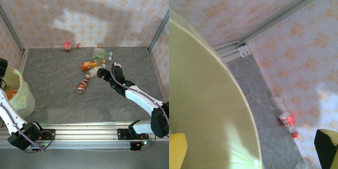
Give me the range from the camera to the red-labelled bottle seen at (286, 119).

65.3 centimetres

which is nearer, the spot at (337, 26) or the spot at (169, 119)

the spot at (169, 119)

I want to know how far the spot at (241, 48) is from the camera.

62.6 centimetres

